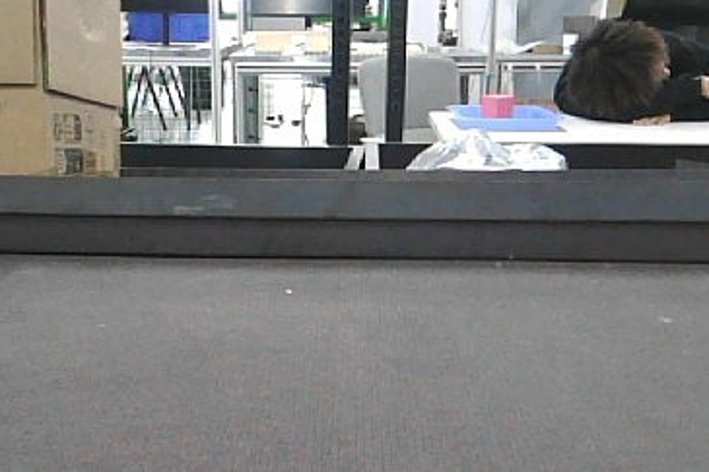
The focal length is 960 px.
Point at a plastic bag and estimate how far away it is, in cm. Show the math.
Pixel: (472, 150)
Opposite edges: (424, 149), (554, 149)
Apparent size = 554 - 424 = 130 px
True size ≈ 20.9 cm
Depth = focal length * true size / apparent size = 960 * 20.9 / 130 = 154.3 cm
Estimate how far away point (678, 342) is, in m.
0.69
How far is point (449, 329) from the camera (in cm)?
71.5
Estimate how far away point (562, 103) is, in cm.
219.3
